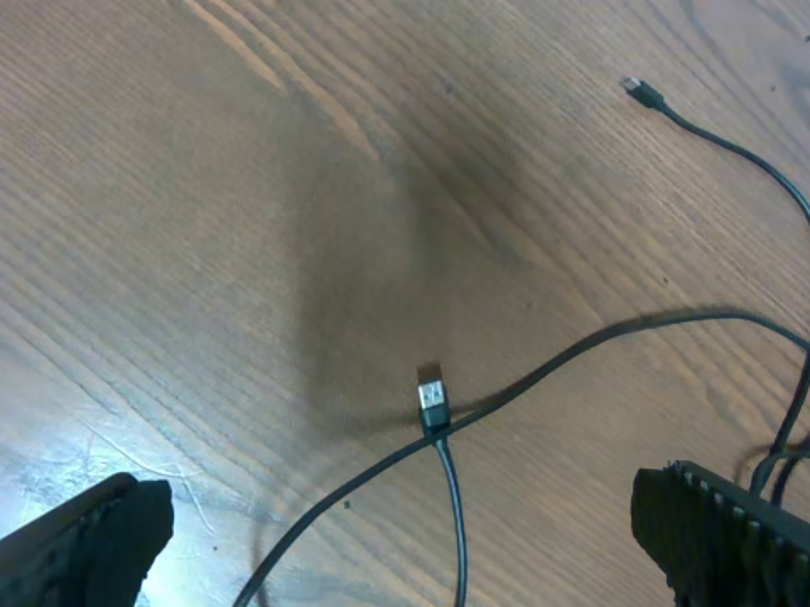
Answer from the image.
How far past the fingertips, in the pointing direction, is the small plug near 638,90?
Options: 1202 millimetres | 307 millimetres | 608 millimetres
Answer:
307 millimetres
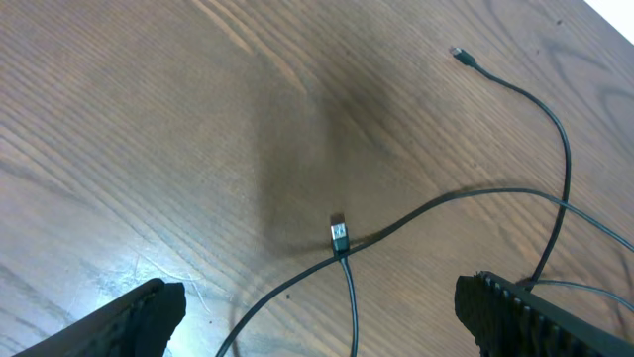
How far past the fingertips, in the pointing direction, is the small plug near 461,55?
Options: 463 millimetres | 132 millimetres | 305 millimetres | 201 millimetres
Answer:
305 millimetres
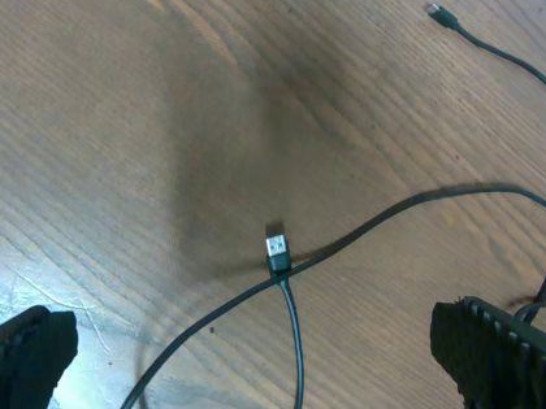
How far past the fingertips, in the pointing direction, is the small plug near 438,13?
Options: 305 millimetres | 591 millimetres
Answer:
305 millimetres
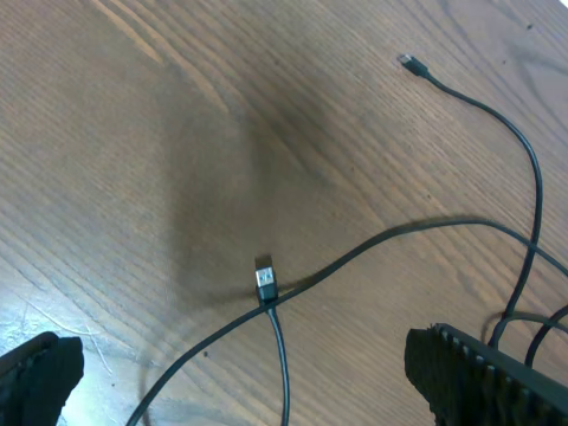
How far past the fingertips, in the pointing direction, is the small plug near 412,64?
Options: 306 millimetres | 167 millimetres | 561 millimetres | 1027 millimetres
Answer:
306 millimetres
